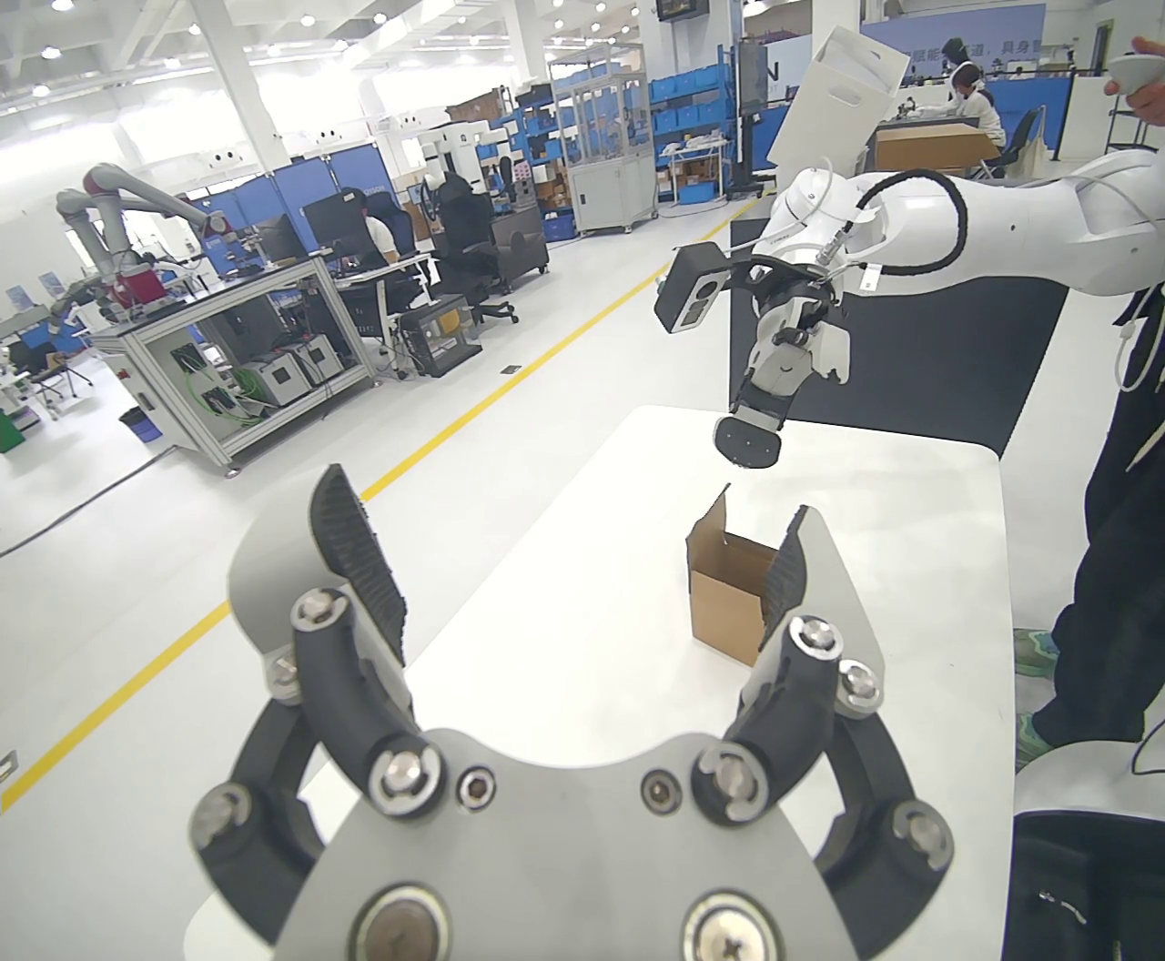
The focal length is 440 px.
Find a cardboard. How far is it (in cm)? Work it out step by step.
Location: (944, 145)
Edge pixels: (875, 146), (995, 146)
Apparent span = 995 - 875 = 120 px
Actual span ~ 23.8 cm
Depth = focal length * actual span / apparent span = 440 * 23.8 / 120 = 87.3 cm
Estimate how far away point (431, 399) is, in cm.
280.2
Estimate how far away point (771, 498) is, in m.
0.638
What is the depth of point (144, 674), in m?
1.498
